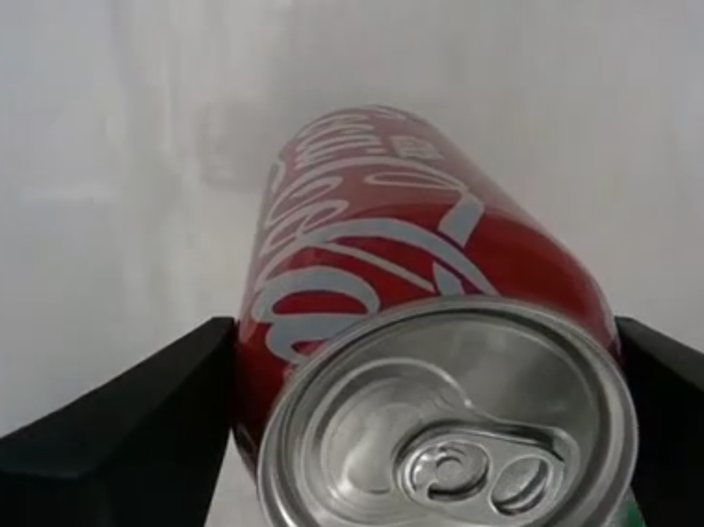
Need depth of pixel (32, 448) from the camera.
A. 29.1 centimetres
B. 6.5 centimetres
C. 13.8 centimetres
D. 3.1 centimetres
B
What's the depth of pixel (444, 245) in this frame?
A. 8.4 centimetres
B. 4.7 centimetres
A
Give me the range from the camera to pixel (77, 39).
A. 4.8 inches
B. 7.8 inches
B
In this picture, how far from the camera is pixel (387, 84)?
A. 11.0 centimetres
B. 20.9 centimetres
B
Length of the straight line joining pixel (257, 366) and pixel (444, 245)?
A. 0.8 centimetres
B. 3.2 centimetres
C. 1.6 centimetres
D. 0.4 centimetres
B
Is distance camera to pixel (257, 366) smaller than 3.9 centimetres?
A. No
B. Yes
A
